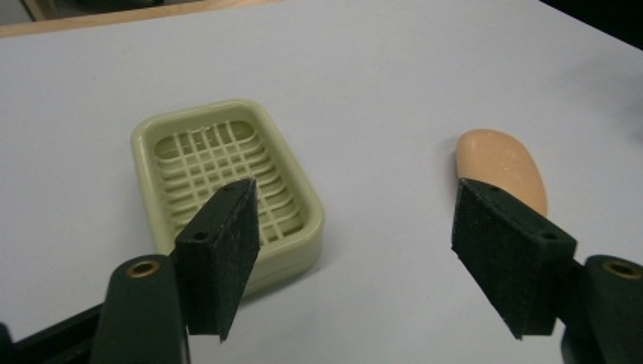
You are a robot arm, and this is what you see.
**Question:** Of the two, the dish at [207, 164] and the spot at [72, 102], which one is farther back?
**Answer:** spot at [72, 102]

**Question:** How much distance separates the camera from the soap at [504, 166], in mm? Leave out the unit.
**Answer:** 225

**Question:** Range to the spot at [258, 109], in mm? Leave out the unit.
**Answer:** 226

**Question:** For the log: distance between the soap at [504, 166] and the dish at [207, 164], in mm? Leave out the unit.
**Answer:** 200

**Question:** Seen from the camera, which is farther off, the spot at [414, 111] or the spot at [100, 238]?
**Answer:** spot at [414, 111]

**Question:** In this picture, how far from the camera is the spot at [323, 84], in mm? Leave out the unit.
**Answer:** 304

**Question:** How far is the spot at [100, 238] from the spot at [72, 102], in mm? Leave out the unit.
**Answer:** 135

